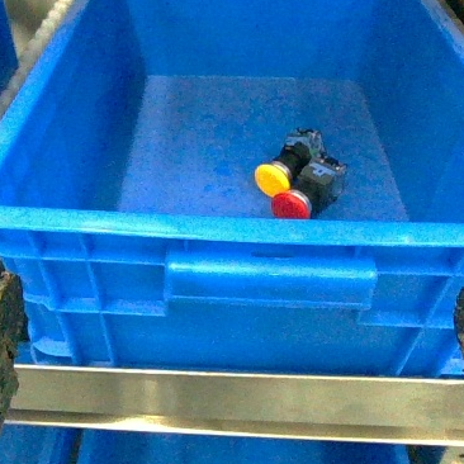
Question: What advance is still needed to bring the fingertips level with the yellow button at (271, 179)? Answer in a sentence.
Answer: The approach-axis offset between the TCP and the yellow button at (271, 179) is 34.0 centimetres.

Question: Am I to the right of the red button at (289, 204), meaning I should slide left? (Y/N)
Answer: N

Question: The red button at (289, 204) is how far from the camera? Answer in a sentence.
Answer: The z-distance from the camera to the red button at (289, 204) is 45.5 centimetres.

Question: Quick one: lateral offset from the jaws to the yellow button at (271, 179)? Answer in a sentence.
Answer: The side offset from the fingertips to the yellow button at (271, 179) works out to 6.1 centimetres right.

